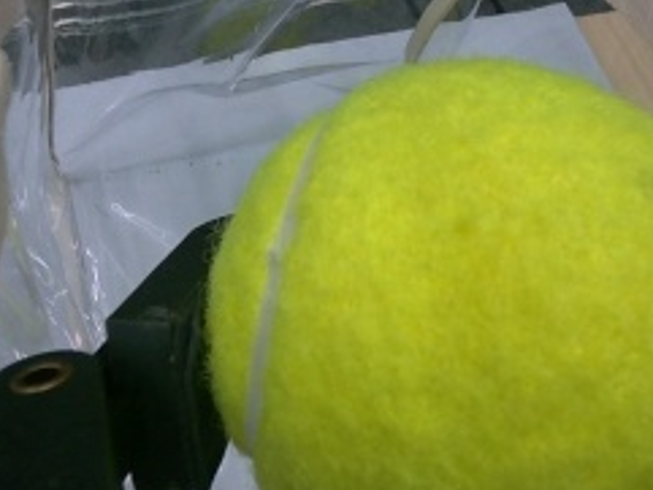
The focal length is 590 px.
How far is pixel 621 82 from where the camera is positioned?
393 mm

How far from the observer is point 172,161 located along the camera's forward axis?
348mm

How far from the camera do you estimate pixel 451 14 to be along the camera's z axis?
0.289m

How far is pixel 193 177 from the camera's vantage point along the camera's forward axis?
1.130 ft

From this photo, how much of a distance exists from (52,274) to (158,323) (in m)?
0.273

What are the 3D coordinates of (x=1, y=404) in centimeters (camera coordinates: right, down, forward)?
(-3.3, 1.6, 6.6)

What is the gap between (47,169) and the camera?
1.103 ft

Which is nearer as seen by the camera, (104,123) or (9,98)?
(9,98)

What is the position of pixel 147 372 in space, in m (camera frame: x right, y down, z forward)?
(-0.021, 0.015, 0.073)

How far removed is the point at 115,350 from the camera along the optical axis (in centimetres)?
7.4

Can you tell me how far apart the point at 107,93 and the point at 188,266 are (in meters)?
0.309

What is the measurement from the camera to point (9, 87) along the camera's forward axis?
115 mm

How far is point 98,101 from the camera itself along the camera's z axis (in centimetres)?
35.7

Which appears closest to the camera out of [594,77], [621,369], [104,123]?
[621,369]

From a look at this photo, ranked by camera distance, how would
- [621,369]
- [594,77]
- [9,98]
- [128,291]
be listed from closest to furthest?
1. [621,369]
2. [9,98]
3. [128,291]
4. [594,77]

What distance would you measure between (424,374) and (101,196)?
0.314 m

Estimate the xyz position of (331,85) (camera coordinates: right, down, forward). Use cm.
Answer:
(0.4, -9.5, 34.6)

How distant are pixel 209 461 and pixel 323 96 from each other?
0.293m

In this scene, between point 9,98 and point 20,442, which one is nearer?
point 20,442

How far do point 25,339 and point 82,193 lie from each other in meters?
0.081

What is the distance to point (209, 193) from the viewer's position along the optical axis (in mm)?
341

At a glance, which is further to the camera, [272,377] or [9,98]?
[9,98]

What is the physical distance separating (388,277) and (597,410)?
0.075ft
